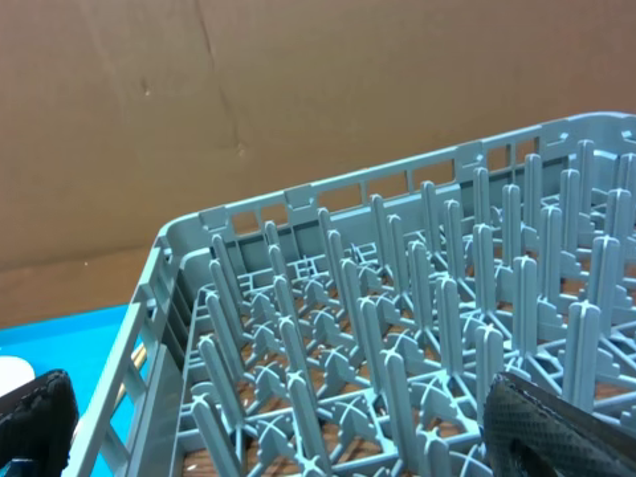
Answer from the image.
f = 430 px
(1) What's the approach distance from the fingertips to the grey dish rack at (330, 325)?
A: 40.7 in
B: 4.3 in
C: 9.0 in
D: 19.2 in
Solution: C
(2) how much to nudge the hand left or right for the grey dish rack
A: left by 1.7 in
B: right by 1.7 in
Solution: B
